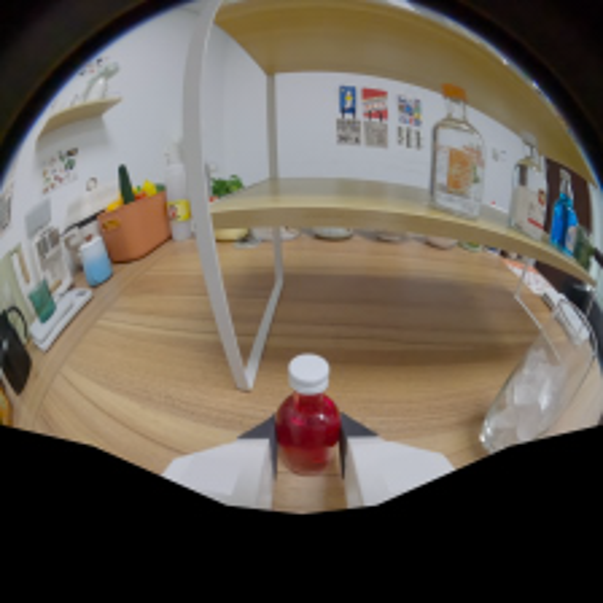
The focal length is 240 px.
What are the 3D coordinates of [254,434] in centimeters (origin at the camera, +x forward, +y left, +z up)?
(10.1, 2.3, -6.4)

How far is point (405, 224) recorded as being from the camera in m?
0.106

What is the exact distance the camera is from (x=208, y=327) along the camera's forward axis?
27.7 centimetres

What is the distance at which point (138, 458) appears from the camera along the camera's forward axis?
12.7 centimetres

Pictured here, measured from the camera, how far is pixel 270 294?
336mm

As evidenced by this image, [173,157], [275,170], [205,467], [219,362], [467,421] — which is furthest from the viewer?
[173,157]

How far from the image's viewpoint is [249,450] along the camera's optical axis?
85 millimetres

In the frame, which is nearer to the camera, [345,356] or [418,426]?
[418,426]

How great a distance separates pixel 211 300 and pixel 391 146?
6.412ft

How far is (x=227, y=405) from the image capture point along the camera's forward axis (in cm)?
18.7

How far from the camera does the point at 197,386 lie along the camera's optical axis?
0.665 feet

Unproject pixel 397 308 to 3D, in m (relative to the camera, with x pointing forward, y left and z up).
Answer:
(0.304, -0.130, -0.007)

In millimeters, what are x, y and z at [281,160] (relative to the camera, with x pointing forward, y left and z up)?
(1605, 160, 1128)

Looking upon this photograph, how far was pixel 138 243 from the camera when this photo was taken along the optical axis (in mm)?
464

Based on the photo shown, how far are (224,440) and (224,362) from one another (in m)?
0.089

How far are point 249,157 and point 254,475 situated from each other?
201.0cm

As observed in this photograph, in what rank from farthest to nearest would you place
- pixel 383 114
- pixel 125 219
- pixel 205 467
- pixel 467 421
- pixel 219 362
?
pixel 383 114 > pixel 125 219 > pixel 219 362 > pixel 467 421 > pixel 205 467

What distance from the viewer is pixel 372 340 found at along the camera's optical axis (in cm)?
25.5

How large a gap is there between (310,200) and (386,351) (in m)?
0.182

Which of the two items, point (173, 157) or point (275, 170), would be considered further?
point (173, 157)

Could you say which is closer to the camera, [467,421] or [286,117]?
[467,421]

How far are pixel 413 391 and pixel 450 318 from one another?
14.7 cm

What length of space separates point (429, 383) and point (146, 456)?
0.888ft
